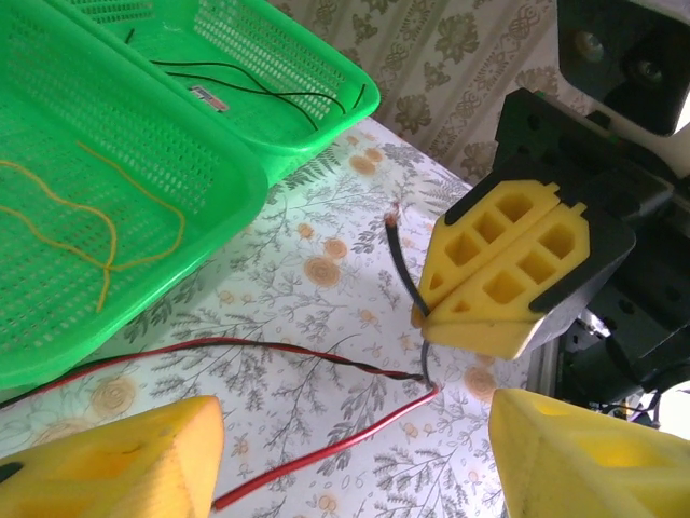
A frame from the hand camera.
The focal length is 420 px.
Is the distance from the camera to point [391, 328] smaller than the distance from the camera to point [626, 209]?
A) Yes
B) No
B)
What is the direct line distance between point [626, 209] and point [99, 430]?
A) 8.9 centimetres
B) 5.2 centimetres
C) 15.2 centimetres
C)
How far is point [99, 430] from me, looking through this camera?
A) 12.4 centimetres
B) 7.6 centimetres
B)
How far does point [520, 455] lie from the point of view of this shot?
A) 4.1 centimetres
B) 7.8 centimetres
B)
